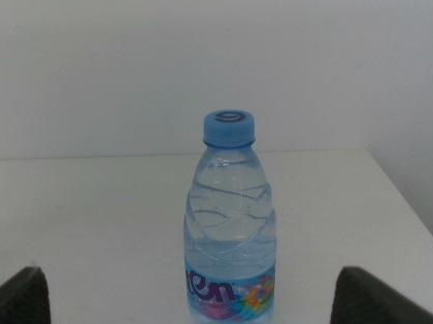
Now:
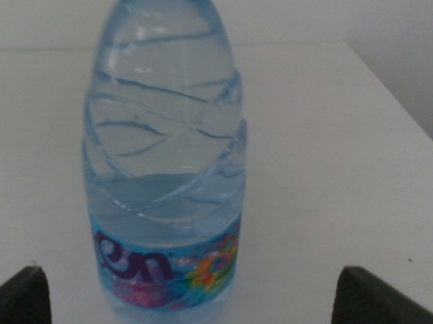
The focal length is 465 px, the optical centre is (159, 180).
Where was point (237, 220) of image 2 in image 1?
[272, 267]
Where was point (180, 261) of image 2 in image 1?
[239, 289]
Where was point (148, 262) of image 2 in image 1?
[220, 288]
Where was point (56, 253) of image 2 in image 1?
[156, 293]
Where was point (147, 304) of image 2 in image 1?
[219, 317]
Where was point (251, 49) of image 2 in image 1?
[289, 156]
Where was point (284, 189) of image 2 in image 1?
[310, 257]
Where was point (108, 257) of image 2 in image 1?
[196, 287]
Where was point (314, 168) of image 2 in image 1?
[333, 243]
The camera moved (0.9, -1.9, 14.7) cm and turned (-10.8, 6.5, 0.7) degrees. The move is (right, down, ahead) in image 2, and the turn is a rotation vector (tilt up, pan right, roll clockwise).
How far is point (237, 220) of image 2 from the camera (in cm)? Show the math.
Same point in image 1: (272, 267)
Lens distortion: small
Without the rotation = (272, 267) rotated by (10.8, -6.5, -0.7) degrees = (216, 176)
Disparity in y = 176 - 220 = -44 px
Pixels from centre = 176 - 180 = -4 px
Depth = (focal length × move down - pixels from centre × move ahead) / disparity = (465 × (-1.9) - (-4) × 14.7) / (-44) = (-883.5 - (-58.8)) / (-44) = -824.7 / (-44) = 18.7 cm
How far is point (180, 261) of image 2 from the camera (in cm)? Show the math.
Same point in image 1: (239, 289)
Lens distortion: small
Without the rotation = (239, 289) rotated by (10.8, -6.5, -0.7) degrees = (185, 198)
Disparity in y = 198 - 261 = -63 px
Pixels from centre = 198 - 180 = 18 px
Depth = (focal length × move down - pixels from centre × move ahead) / disparity = (465 × (-1.9) - 18 × 14.7) / (-63) = (-883.5 - 264.6) / (-63) = -1148.1 / (-63) = 18.2 cm
